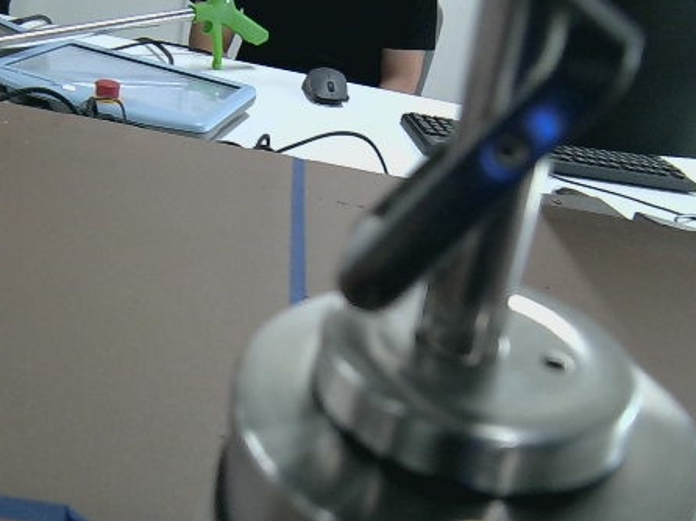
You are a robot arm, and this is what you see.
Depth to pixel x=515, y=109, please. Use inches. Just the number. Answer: 4
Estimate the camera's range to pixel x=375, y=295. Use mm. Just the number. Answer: 114
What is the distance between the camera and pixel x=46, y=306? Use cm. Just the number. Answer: 35
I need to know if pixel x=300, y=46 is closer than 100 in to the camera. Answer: Yep.
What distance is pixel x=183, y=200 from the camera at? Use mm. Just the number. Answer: 497
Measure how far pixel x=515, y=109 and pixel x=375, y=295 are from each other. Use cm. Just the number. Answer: 3
